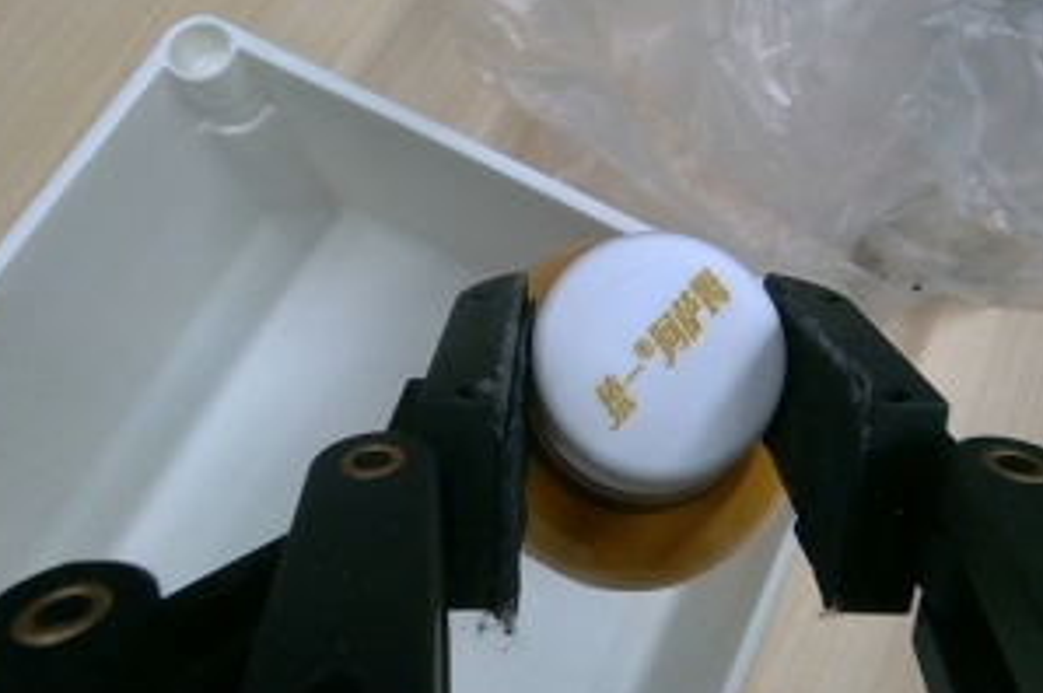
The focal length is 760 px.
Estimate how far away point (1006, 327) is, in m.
0.268
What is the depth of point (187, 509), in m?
0.236
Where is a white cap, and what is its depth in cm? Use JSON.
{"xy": [659, 351], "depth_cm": 9.1}
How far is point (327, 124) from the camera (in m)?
0.211
